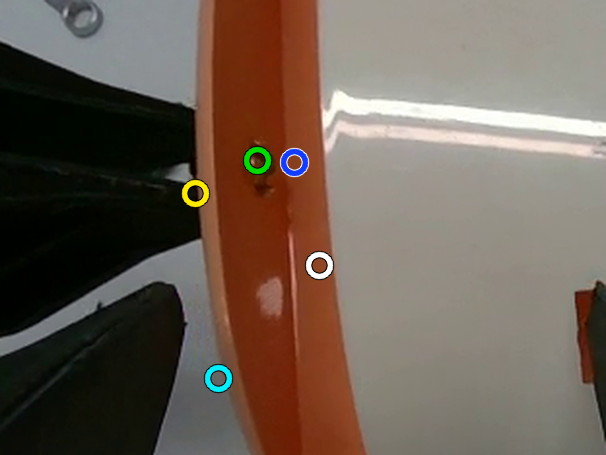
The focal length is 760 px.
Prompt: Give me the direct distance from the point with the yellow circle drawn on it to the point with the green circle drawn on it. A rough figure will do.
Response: About 0.02 m.

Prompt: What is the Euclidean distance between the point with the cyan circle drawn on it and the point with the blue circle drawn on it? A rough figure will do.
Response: About 0.23 m.

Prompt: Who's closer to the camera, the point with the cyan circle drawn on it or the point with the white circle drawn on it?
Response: The point with the white circle drawn on it.

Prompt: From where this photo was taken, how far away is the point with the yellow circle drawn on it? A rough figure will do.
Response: About 0.22 m.

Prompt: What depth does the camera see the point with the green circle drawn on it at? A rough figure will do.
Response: About 0.22 m.

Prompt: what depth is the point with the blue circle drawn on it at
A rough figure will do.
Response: About 0.24 m.

